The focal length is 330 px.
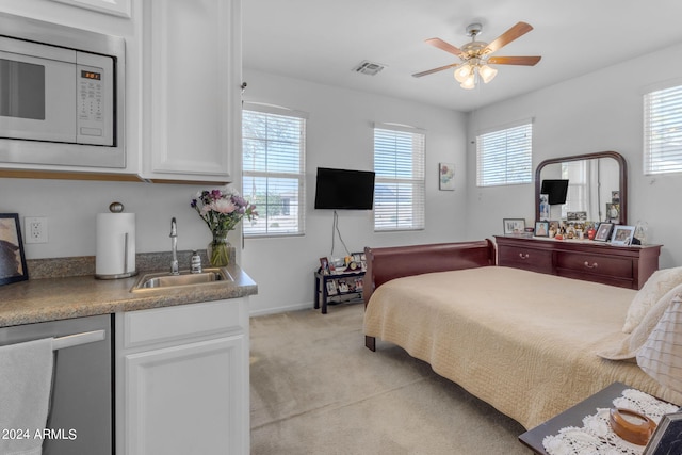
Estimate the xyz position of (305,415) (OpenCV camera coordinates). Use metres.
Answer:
(-0.22, 1.16, 2.03)

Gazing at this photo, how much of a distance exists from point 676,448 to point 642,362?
31cm

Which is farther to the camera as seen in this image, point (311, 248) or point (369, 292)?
point (311, 248)

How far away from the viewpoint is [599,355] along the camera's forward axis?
143cm

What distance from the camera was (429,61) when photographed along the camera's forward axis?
3.56 m

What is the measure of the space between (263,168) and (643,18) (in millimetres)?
3802

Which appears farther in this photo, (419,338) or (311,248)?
(311,248)

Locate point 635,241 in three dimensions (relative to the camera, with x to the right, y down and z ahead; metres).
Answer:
(2.98, 0.14, 3.33)

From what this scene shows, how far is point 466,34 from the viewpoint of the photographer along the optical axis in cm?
299

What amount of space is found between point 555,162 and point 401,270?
274 cm

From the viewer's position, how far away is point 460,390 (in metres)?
2.31

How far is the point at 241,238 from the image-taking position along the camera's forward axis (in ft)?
6.83

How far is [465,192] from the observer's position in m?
5.49

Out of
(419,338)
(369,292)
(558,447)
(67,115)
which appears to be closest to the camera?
(558,447)

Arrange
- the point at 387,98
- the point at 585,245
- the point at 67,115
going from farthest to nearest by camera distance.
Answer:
the point at 387,98
the point at 585,245
the point at 67,115

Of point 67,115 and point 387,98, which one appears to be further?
point 387,98

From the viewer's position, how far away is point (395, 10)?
2646 millimetres

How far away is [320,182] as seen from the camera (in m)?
4.16

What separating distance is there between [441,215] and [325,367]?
3.40 m

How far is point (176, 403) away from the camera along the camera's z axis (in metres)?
1.29

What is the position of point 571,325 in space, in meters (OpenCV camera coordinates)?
(1.24, 0.53, 1.76)

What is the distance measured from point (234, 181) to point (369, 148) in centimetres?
297

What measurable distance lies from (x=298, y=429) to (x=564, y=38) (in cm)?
392
